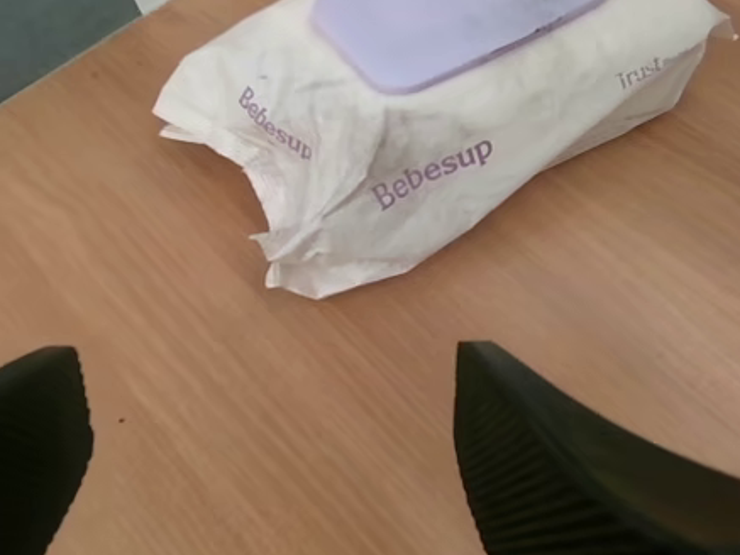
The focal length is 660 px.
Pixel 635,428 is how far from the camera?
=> Roughly 24.9 centimetres.
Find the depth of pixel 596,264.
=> Approximately 28.0 centimetres.
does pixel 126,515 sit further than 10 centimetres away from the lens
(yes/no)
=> Yes.
